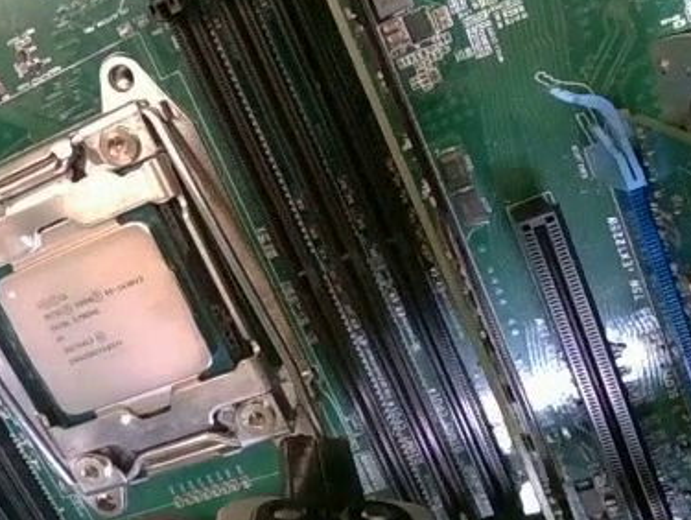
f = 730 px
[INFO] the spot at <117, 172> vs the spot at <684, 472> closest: spot at <117, 172>
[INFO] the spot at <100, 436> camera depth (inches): 7
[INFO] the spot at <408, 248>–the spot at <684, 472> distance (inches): 3
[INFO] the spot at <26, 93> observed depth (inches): 6
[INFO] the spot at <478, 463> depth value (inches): 7
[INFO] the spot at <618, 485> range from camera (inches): 7
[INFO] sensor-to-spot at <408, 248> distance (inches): 6
